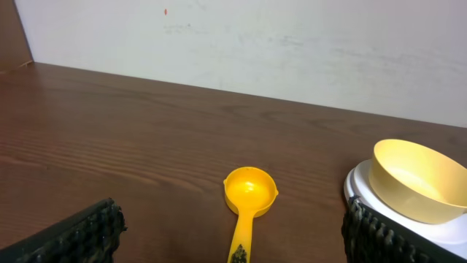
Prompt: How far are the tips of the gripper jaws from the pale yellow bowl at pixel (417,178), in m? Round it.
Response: Roughly 0.34 metres.

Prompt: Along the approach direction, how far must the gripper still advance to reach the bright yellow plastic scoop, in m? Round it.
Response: Roughly 0.18 metres.

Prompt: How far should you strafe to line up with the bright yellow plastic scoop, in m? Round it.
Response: 0.02 metres right.

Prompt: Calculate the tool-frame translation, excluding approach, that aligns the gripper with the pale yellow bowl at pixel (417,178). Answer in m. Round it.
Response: 0.25 metres right and 0.13 metres down.

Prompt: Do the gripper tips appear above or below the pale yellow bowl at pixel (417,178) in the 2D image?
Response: Below.

